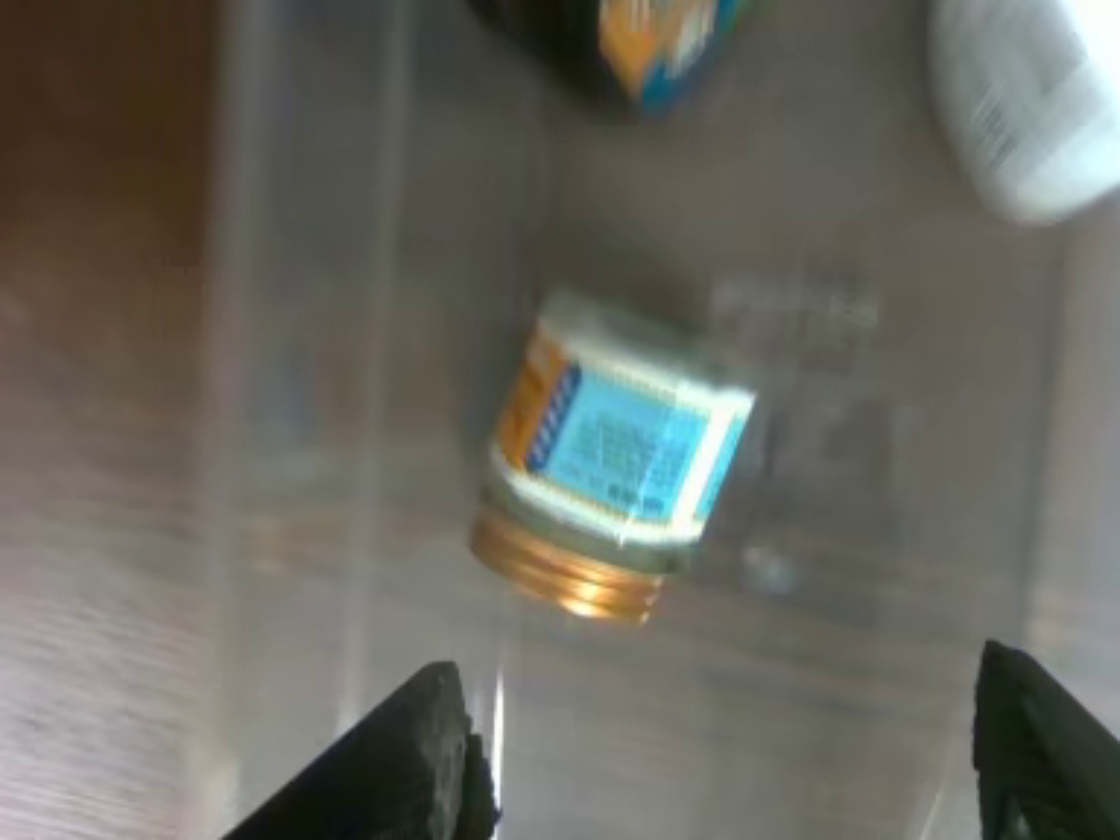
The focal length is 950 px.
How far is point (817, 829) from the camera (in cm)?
20.7
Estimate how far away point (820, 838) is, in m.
0.21
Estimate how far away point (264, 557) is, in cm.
21.9
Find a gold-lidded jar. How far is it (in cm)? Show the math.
Pixel: (615, 443)
Opposite edges: (501, 424), (711, 505)
Size in pixels = √((711 − 501)² + (505 − 424)²) = 225 px
Actual size ≈ 4.1 cm
Distance = focal length × actual size ÷ size in pixels = 950 × 4.1 ÷ 225 = 17.3 cm
